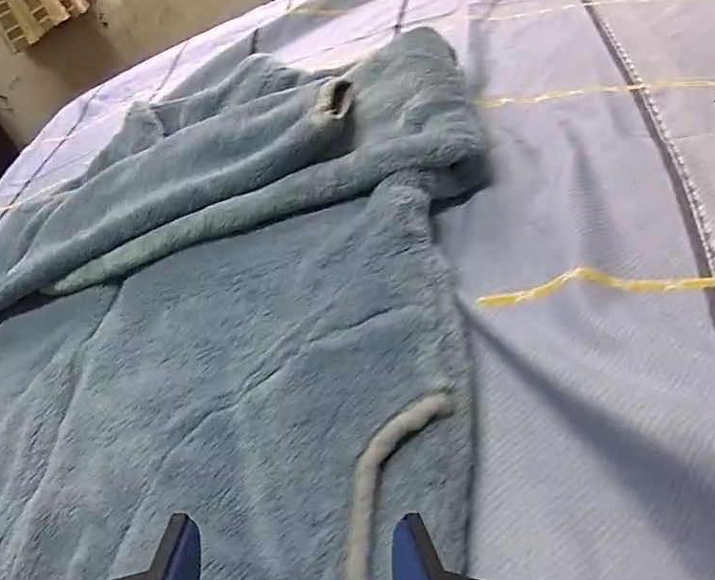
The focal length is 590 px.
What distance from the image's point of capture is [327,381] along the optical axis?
0.193 m

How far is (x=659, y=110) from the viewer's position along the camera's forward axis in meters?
0.266

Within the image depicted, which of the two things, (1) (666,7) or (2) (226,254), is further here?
(1) (666,7)

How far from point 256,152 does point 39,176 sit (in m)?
0.453

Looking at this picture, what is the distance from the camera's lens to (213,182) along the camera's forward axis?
29.9 centimetres

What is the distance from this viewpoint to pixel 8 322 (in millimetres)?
343

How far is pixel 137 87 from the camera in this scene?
0.698 m

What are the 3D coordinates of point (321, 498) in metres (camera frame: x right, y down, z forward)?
(-0.010, 0.060, 0.162)

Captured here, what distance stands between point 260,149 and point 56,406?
0.171m

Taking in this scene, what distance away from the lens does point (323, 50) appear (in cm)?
51.0

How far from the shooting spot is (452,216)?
257 millimetres

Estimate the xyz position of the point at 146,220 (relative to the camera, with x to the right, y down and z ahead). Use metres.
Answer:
(-0.114, -0.041, 0.308)

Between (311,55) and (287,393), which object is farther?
(311,55)

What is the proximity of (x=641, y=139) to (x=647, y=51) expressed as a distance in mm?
107

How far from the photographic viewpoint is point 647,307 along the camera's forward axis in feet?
0.605

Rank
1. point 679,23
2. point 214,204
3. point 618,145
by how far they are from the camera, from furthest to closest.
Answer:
point 679,23 > point 214,204 > point 618,145

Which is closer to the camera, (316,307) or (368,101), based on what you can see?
(316,307)

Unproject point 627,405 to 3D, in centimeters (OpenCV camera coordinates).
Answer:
(7.4, 2.9, 14.5)

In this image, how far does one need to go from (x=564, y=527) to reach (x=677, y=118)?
0.712 ft

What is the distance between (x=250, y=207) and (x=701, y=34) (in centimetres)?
30.7

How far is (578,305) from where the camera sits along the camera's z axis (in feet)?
0.638

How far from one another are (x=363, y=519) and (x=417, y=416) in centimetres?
3.5

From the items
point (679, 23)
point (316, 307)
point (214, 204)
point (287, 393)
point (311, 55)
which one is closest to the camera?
point (287, 393)
